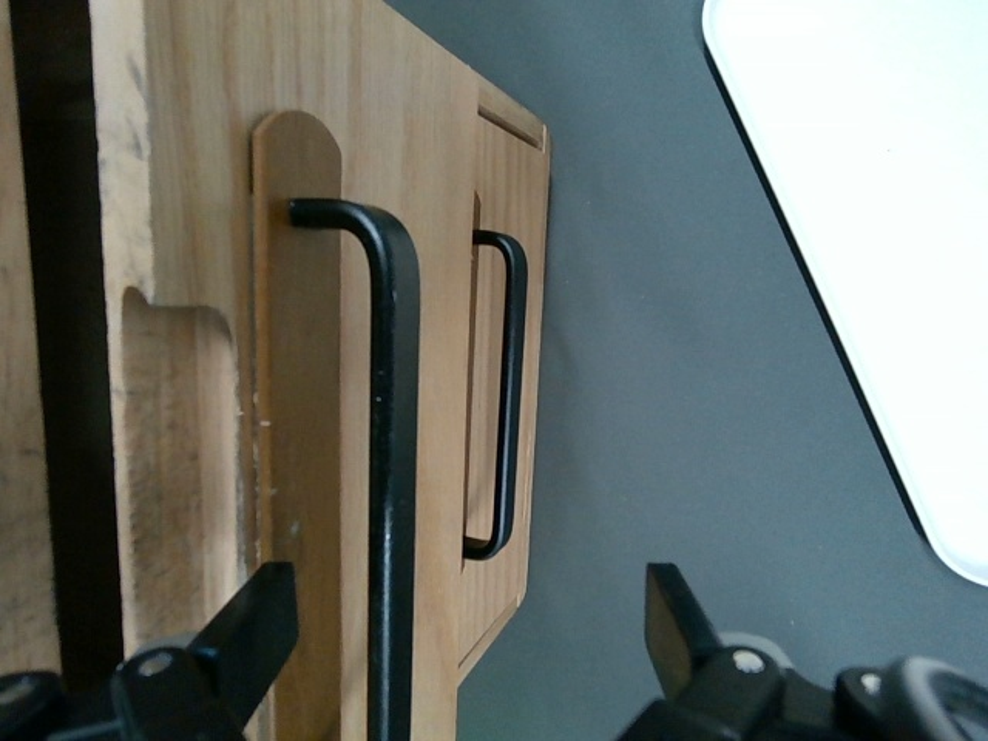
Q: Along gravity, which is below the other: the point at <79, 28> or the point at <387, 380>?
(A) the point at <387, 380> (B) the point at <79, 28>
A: A
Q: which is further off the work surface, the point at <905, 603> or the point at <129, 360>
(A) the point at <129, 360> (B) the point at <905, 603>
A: A
